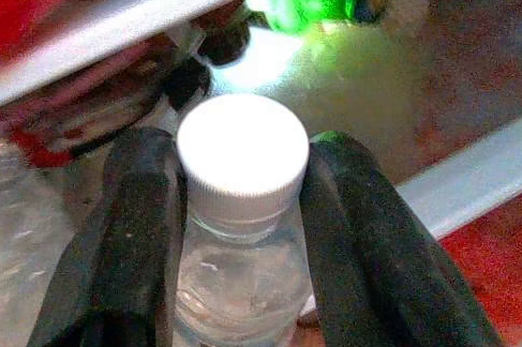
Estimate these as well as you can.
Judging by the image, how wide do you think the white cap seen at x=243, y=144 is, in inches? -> 1.0
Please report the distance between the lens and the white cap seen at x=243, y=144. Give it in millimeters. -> 93
